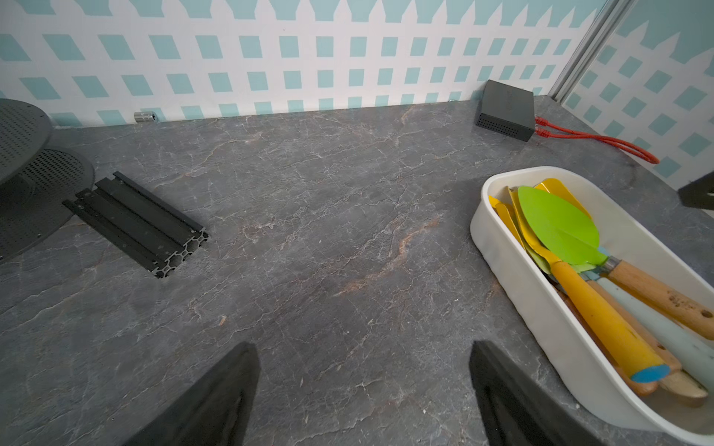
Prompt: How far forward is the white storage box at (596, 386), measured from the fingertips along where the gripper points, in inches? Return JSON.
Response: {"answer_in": 2.3}

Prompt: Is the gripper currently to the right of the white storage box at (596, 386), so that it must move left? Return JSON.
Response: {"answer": false}

